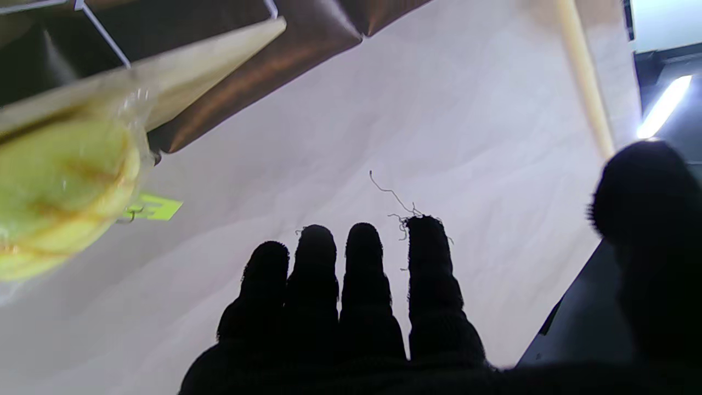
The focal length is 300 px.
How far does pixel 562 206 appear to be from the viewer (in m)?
0.84

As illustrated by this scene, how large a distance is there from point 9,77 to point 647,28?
5.62 metres

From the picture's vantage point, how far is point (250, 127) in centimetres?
44.4

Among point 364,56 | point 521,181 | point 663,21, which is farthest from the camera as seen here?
point 663,21

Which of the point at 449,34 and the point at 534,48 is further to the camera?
the point at 534,48

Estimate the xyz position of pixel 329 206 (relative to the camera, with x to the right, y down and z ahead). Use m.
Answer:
(-0.034, 0.016, 0.502)

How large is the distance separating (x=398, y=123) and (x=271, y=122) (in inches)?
9.54

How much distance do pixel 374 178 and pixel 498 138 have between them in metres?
0.36

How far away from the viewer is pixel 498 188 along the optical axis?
2.328 feet

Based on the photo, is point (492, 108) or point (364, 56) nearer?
point (364, 56)

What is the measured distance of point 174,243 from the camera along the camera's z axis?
395mm

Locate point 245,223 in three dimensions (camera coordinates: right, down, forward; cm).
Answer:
(-15.2, 3.9, 43.7)

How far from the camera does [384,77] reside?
0.56m

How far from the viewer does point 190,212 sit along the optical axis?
40.4cm

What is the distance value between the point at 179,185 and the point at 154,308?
16.2 cm

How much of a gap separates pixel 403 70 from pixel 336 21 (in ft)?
0.51

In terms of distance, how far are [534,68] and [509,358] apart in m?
0.74

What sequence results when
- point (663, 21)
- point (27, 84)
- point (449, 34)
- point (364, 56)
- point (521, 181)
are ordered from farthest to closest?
point (663, 21) → point (521, 181) → point (449, 34) → point (364, 56) → point (27, 84)

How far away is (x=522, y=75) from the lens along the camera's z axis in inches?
29.74

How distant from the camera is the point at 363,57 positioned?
53.6 cm

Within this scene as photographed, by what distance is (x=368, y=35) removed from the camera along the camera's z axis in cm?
54.1

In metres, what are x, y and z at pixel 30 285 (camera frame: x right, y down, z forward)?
(-0.360, 0.100, 0.331)

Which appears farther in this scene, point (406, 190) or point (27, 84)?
point (406, 190)
